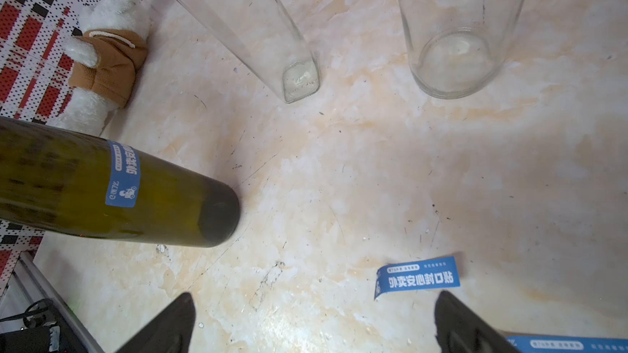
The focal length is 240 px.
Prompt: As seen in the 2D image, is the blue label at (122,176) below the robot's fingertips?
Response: no

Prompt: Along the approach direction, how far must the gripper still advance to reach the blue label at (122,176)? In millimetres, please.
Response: 104 millimetres

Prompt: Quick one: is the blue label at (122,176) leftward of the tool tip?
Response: yes

